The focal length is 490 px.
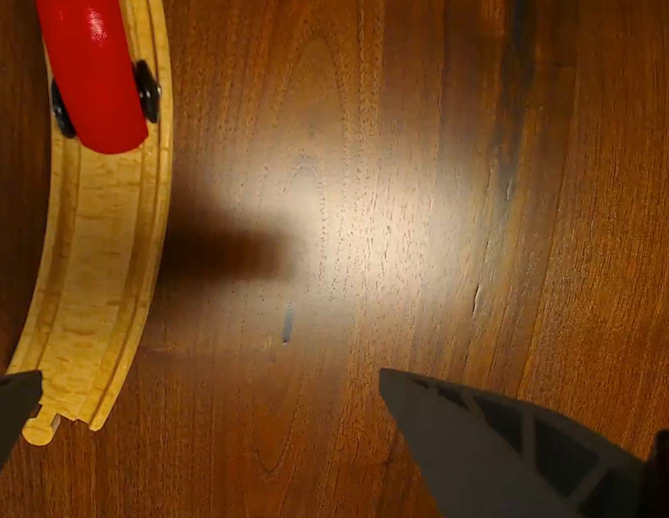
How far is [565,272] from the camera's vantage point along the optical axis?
215 mm

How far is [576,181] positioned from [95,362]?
0.199 m

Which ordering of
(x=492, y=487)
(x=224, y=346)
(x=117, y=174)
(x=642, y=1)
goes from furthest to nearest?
(x=642, y=1)
(x=224, y=346)
(x=117, y=174)
(x=492, y=487)

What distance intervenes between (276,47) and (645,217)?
174mm

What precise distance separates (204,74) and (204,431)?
5.33 inches

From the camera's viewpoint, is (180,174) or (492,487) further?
(180,174)

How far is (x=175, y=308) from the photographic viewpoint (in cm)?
17.4

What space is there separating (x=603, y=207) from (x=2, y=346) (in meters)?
0.246

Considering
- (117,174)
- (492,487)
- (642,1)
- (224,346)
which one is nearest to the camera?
(492,487)

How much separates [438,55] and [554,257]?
94 mm

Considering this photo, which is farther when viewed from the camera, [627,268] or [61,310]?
[627,268]

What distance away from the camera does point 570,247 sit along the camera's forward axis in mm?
213

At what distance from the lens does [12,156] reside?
147 millimetres

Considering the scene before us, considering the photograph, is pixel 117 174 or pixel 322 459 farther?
pixel 322 459

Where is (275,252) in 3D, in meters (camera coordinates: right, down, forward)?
(-0.020, -0.002, 0.180)

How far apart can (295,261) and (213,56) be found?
0.079m

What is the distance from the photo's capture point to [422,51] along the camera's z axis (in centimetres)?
18.0

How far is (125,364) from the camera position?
16.1cm

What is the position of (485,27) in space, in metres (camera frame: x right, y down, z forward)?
(0.058, -0.085, 0.185)

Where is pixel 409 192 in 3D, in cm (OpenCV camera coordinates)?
(2.9, -2.5, 18.9)

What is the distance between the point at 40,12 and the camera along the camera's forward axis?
10.6cm

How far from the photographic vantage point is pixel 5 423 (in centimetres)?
8.3

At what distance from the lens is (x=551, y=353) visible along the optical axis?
0.222 meters
